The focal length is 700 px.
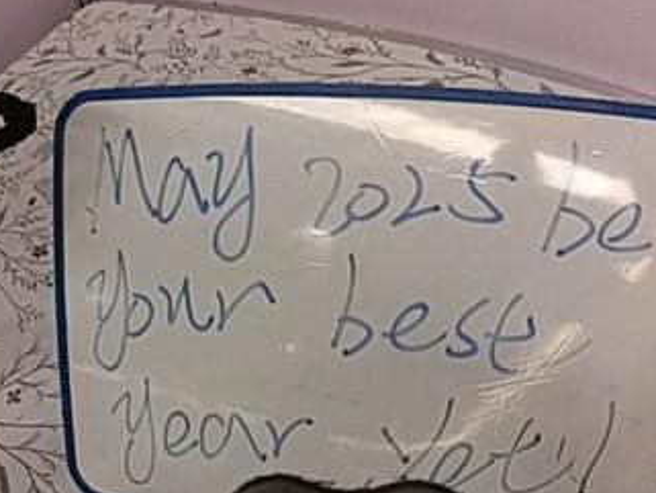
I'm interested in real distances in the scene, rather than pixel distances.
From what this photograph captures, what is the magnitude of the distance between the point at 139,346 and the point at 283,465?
0.288 feet

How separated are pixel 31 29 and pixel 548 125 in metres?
0.732

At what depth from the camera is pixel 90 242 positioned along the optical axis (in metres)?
0.321

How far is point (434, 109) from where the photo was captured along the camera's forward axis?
0.274 metres

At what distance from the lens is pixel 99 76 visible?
0.657 meters

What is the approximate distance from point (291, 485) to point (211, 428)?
239mm

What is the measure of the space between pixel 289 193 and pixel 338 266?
0.037 metres

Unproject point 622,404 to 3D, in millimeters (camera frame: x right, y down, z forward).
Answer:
(122, 63, 265)

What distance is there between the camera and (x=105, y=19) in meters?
0.746

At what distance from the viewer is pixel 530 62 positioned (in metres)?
0.588

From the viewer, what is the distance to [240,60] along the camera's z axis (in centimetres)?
63.5

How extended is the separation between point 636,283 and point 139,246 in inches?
8.53

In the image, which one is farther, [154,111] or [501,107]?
[154,111]

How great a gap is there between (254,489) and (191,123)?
0.778 ft

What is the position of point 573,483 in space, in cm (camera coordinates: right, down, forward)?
(10.6, 10.0, 27.4)

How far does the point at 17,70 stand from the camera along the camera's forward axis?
0.701 m

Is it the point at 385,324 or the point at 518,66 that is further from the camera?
the point at 518,66

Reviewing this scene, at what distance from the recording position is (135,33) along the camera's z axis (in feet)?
2.312

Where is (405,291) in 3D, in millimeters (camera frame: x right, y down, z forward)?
(32, 18, 284)

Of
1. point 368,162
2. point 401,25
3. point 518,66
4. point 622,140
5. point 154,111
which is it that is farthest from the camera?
point 401,25

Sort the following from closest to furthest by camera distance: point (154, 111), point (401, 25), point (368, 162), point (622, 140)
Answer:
point (622, 140)
point (368, 162)
point (154, 111)
point (401, 25)

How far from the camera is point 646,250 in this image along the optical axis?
0.257m

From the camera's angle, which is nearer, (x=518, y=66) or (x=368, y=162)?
(x=368, y=162)
